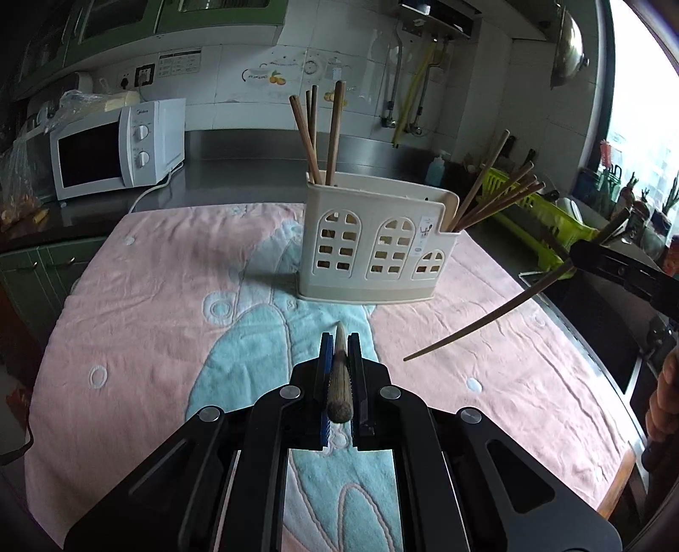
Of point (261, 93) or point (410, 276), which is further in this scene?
point (261, 93)

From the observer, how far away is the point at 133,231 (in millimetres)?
363

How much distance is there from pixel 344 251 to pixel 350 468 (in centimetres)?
21.4

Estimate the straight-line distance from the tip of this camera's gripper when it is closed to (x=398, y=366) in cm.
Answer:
15.5

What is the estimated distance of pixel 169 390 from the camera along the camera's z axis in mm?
182

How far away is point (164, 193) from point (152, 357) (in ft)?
1.703

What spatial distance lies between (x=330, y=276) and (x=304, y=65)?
0.930 metres

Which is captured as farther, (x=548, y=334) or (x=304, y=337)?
(x=548, y=334)

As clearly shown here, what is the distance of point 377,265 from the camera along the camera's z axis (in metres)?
0.298

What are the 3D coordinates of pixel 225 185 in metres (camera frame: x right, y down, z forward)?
(-0.316, -0.241, 0.631)

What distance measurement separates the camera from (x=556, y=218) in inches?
20.47

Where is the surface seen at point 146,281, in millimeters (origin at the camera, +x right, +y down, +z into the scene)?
(-264, 9, 280)

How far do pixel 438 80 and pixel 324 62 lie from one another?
522mm

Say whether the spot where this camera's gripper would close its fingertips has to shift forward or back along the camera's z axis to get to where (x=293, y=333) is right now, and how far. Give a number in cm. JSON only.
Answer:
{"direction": "forward", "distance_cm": 14.0}

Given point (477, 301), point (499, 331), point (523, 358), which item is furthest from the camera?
point (477, 301)

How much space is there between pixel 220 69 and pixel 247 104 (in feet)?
0.630

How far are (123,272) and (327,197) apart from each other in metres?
0.313

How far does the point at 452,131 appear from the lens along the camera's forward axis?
0.964 m

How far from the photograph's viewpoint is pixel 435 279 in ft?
1.112

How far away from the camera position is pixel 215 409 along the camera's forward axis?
6.6cm

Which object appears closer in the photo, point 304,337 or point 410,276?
point 304,337

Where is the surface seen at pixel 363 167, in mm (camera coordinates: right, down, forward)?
(86, -446, 1030)

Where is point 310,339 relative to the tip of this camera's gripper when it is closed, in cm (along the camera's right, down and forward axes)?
(-3.3, 3.3, 13.8)

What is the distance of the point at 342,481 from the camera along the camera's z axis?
15.8 centimetres

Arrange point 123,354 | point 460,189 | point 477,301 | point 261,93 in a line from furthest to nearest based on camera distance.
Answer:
point 460,189, point 261,93, point 477,301, point 123,354

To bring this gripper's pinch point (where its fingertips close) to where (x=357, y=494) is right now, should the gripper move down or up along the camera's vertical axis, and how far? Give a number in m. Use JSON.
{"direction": "down", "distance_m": 0.136}

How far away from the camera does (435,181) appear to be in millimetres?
1024
